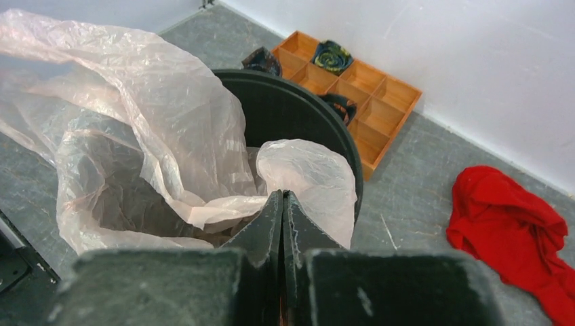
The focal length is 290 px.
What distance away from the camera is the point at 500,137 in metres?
0.63

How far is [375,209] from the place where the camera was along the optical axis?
541mm

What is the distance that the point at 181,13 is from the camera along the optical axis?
0.87 meters

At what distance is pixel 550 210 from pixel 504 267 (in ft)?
0.38

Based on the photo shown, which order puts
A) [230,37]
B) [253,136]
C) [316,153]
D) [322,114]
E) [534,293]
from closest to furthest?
[316,153]
[322,114]
[253,136]
[534,293]
[230,37]

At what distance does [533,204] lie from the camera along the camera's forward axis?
45.4cm

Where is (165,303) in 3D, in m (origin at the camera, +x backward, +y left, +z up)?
(-0.030, 0.012, -0.014)

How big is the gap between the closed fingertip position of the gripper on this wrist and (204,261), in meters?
0.12

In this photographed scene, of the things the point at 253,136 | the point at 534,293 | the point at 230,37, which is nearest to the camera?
the point at 253,136

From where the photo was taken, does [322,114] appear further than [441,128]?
No

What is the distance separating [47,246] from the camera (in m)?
0.46

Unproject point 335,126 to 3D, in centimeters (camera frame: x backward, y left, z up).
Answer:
(-29.0, -4.9, 3.7)

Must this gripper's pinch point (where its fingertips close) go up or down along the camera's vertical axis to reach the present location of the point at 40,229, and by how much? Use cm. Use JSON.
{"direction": "down", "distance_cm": 8.8}

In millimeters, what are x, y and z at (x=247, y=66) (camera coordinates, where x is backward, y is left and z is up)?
(-627, 83, 209)

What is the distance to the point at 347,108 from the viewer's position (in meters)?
0.58

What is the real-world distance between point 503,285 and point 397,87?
17.39 inches

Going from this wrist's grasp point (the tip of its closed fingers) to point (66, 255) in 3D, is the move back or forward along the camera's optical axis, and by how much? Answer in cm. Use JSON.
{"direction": "forward", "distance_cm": 30.2}

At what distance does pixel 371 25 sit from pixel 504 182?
41.7cm

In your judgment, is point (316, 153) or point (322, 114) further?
point (322, 114)

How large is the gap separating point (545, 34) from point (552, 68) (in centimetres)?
6.2

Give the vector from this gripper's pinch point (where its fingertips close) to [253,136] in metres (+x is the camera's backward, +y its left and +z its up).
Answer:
(-0.224, 0.039, 0.052)

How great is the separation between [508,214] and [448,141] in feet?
0.70

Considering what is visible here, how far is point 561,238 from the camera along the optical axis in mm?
477

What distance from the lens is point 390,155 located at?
613 mm

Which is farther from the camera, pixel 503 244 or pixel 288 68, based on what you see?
pixel 288 68

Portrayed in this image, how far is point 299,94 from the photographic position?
310mm

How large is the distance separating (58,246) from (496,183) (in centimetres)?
71.3
